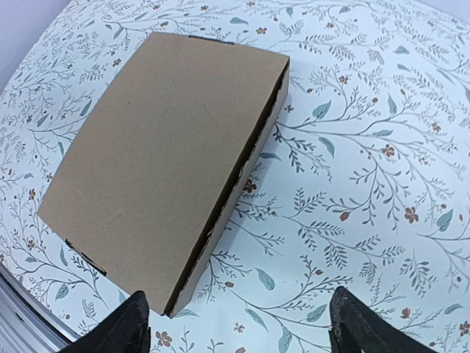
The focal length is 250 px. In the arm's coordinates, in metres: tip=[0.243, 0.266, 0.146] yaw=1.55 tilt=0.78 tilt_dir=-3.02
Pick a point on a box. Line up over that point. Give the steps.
Box: at (141, 198)
Going straight down, the gripper lands at: (259, 278)
Error right in the image ≈ -0.091 m
Error up in the image ≈ 0.068 m
Image right, in the arm's axes = (cos(yaw), sin(yaw)) = (cos(1.55), sin(1.55)) = (0.021, 1.000)
Image up, in the arm's axes = (-sin(yaw), cos(yaw)) = (-1.000, 0.021)
Move = error right · image right + error up · image up = -0.091 · (0.021, 1.000) + 0.068 · (-1.000, 0.021) = (-0.070, -0.090) m
Goal = tip + move = (0.243, 0.266) + (-0.070, -0.090) = (0.173, 0.176) m
Distance to move = √((-0.070)² + (-0.090)²) = 0.114 m
Lined up to begin with (within 0.02 m)? 0.114 ≥ 0.02, so no
